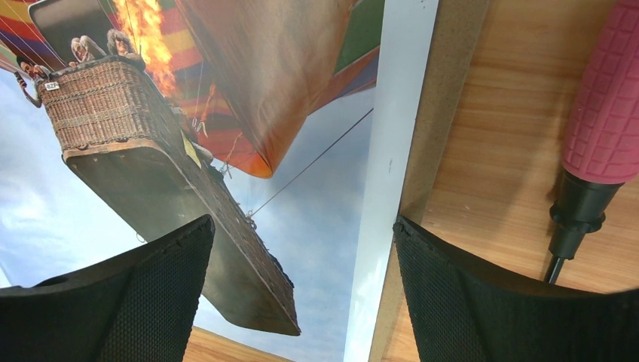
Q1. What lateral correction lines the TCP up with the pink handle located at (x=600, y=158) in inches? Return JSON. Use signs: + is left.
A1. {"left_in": -3.7}

